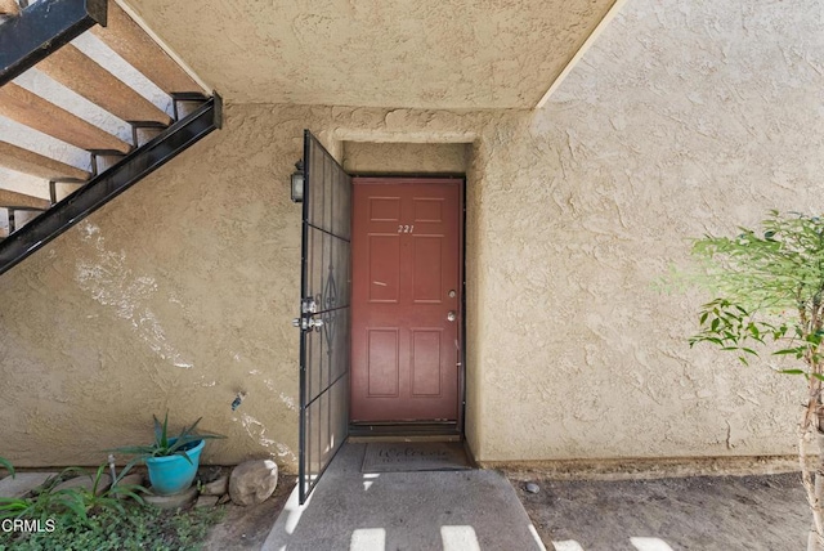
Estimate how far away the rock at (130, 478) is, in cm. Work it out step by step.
Edge pixels: (114, 483), (143, 476)
Actual size: about 22.6 cm
Size in the image = sqrt((143 - 114)^2 + (483 - 476)^2) = 30 px
Focal length: about 360 px
Distance from the camera = focal length * actual size / size in the image = 360 * 22.6 / 30 = 271.2 cm
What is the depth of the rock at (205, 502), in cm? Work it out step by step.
Edge pixels: (196, 501), (218, 501)
Actual size: about 16.0 cm
Size in the image = 218 - 196 = 22 px
Distance from the camera = focal length * actual size / size in the image = 360 * 16.0 / 22 = 261.8 cm
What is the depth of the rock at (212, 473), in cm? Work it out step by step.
Edge pixels: (197, 477), (222, 467)
Actual size: about 21.3 cm
Size in the image = sqrt((222 - 197)^2 + (477 - 467)^2) = 27 px
Distance from the camera = focal length * actual size / size in the image = 360 * 21.3 / 27 = 284.0 cm
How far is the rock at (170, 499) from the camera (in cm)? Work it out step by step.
Edge pixels: (143, 500), (197, 494)
Actual size: about 38.9 cm
Size in the image = sqrt((197 - 143)^2 + (500 - 494)^2) = 54 px
Distance from the camera = focal length * actual size / size in the image = 360 * 38.9 / 54 = 259.3 cm
